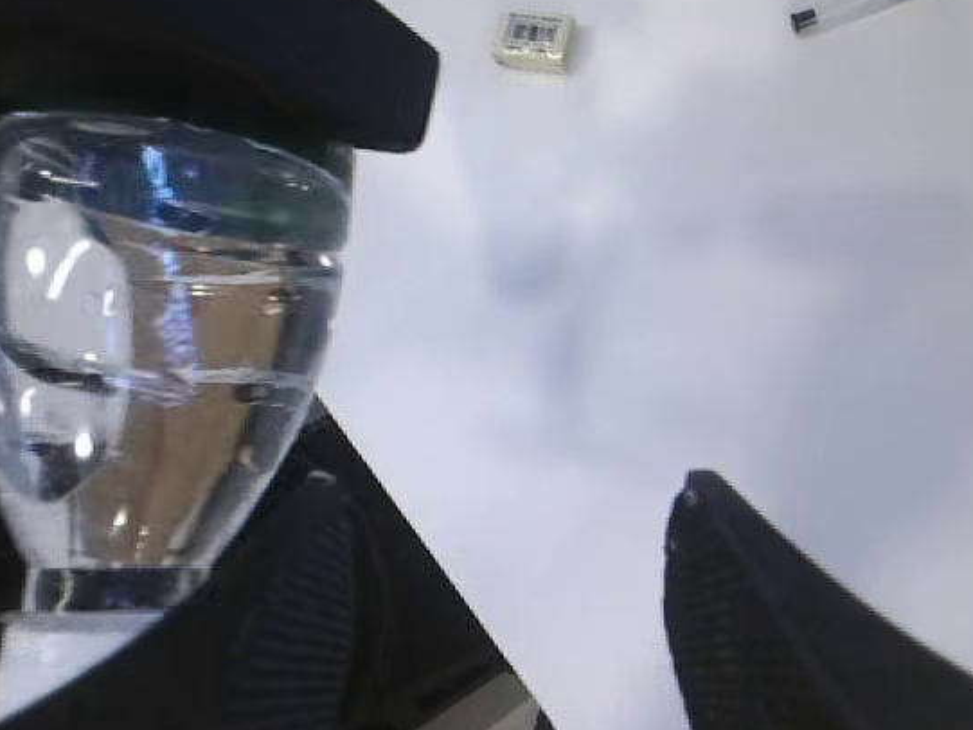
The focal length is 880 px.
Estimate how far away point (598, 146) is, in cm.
38.0
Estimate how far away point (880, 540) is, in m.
0.335
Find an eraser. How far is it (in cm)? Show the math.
Pixel: (536, 38)
Opposite edges: (496, 38), (575, 46)
Size in pixels = sqrt((575 - 496)^2 + (46 - 38)^2) = 79 px
Actual size: about 3.5 cm
Depth = focal length * actual size / size in pixels = 880 * 3.5 / 79 = 39.0 cm
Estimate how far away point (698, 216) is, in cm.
36.5
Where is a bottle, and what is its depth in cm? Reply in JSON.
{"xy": [151, 349], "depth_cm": 13.0}
